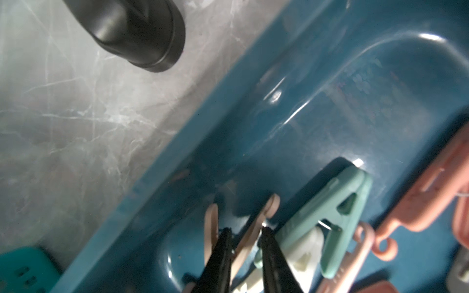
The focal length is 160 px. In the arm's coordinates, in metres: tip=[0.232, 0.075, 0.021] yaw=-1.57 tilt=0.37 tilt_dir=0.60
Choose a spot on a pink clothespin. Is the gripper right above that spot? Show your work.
Pink clothespin: pixel (333, 283)
Going straight down, the gripper lands at: (244, 231)
Gap right in the picture ≈ 0.050 m
Gap up in the picture ≈ -0.022 m
Picture right, in the arm's axes = (cos(yaw), sin(yaw)) = (cos(-1.57), sin(-1.57)) = (0.001, -1.000)
Picture up, in the arm's axes = (-sin(yaw), cos(yaw)) = (1.000, 0.001)
Move = gap right × picture right + gap up × picture up = 0.050 × (0.001, -1.000) + (-0.022) × (1.000, 0.001) = (-0.022, -0.050) m
New position = tip + move = (0.232, 0.075) + (-0.022, -0.050) = (0.210, 0.025) m
Length of the move = √((-0.022)² + (-0.050)²) = 0.055 m
Lined up (within 0.02 m)? 0.055 ≥ 0.02, so no
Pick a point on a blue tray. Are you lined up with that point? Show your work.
Blue tray: pixel (347, 86)
Going straight down, the gripper lands at: (244, 231)
Gap right in the picture ≈ 0.050 m
Gap up in the picture ≈ 0.079 m
Picture right, in the arm's axes = (cos(yaw), sin(yaw)) = (cos(-1.57), sin(-1.57)) = (0.001, -1.000)
Picture up, in the arm's axes = (-sin(yaw), cos(yaw)) = (1.000, 0.001)
Move = gap right × picture right + gap up × picture up = 0.050 × (0.001, -1.000) + 0.079 × (1.000, 0.001) = (0.079, -0.050) m
New position = tip + move = (0.232, 0.075) + (0.079, -0.050) = (0.311, 0.025) m
Length of the move = √(0.079² + (-0.050)²) = 0.093 m
Lined up (within 0.02 m)? 0.093 ≥ 0.02, so no
